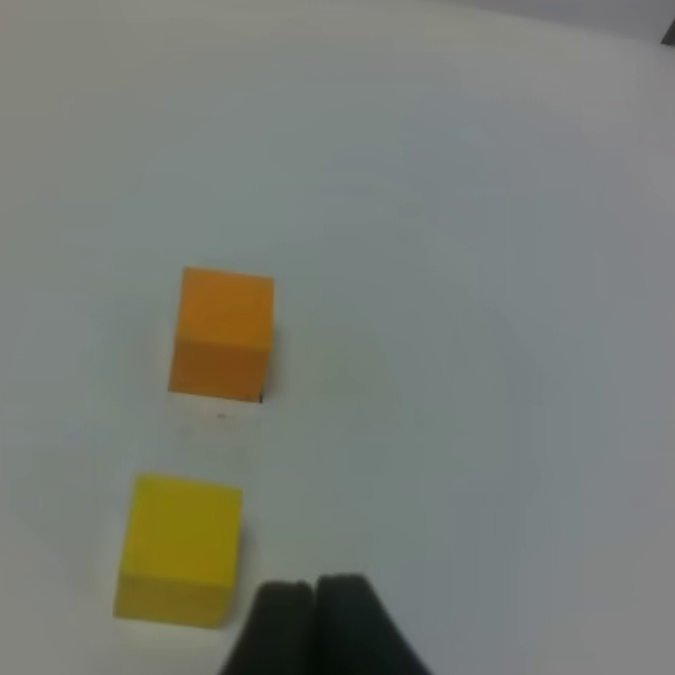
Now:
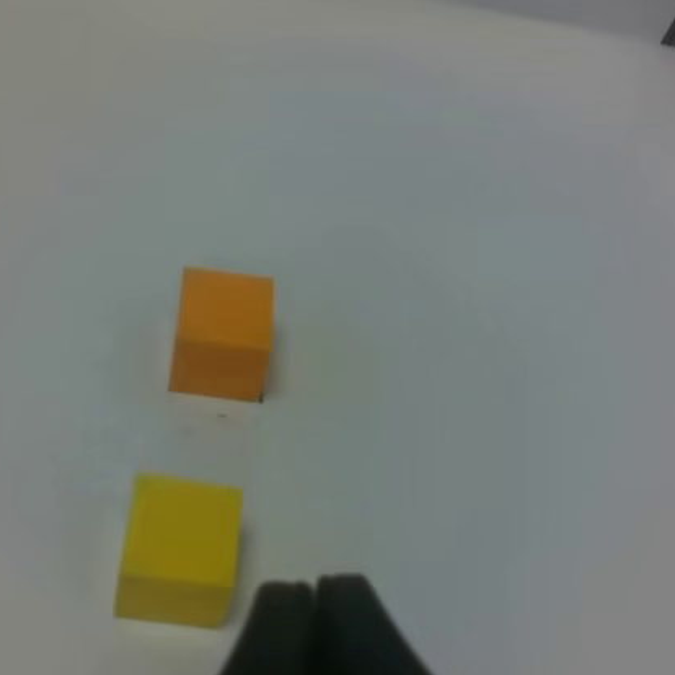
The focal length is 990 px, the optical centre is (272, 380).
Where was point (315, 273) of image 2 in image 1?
[315, 273]
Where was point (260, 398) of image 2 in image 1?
[260, 398]
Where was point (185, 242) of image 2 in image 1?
[184, 242]
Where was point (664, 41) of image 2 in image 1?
[664, 41]
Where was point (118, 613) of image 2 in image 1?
[117, 614]
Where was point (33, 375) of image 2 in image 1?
[33, 375]
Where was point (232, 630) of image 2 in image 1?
[232, 630]
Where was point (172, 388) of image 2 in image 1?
[171, 389]
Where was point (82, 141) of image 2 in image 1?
[82, 141]
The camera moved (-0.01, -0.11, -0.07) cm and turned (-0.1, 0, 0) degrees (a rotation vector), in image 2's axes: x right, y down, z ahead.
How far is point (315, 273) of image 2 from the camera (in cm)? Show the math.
Same point in image 1: (315, 273)
Lens distortion: small
Corrected for the turn = (315, 273) rotated by (0.1, 0, 0) degrees = (315, 271)
Disparity in y = 271 - 273 = -2 px, too small to triangulate
Depth ≈ 50.9 cm
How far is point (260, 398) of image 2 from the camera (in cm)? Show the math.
Same point in image 1: (260, 398)
Lens distortion: small
Corrected for the turn = (260, 398) rotated by (0.1, 0, 0) degrees = (260, 396)
Disparity in y = 396 - 398 = -2 px, too small to triangulate
Depth ≈ 45.0 cm
